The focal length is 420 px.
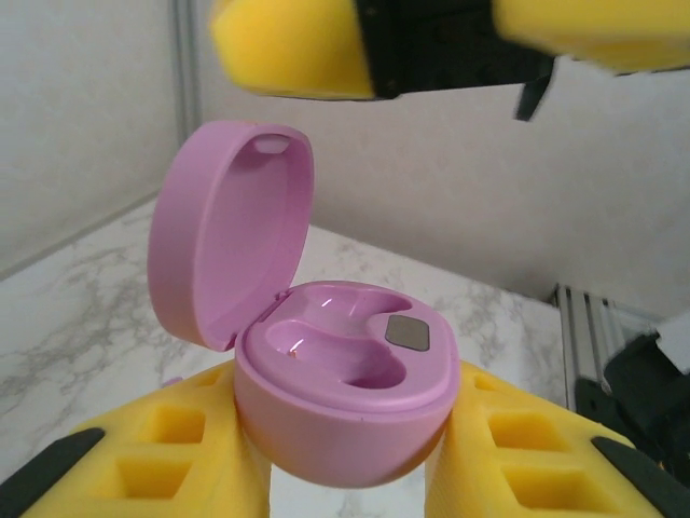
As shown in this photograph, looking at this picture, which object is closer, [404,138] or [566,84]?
[566,84]

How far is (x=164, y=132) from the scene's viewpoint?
78.0 cm

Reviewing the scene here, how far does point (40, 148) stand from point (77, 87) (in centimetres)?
9.8

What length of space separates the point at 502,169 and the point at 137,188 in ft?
2.077

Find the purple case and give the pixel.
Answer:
(345, 390)

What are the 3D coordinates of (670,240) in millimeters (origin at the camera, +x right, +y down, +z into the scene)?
(487, -28, 621)

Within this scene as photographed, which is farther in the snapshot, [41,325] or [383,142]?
[383,142]

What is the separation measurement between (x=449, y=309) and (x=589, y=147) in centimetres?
30.5

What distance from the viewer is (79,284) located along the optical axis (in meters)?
0.551

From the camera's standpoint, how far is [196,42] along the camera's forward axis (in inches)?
28.99

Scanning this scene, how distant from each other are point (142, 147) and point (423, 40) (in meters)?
0.715

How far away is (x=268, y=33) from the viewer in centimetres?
11.3

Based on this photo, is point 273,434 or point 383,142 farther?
point 383,142

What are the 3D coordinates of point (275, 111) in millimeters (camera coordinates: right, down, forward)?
(-119, -263, 756)

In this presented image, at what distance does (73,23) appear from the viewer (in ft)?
1.798

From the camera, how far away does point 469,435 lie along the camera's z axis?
0.059m

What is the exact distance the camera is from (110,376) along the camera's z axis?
445 mm

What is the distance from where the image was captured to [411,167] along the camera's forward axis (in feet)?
2.343
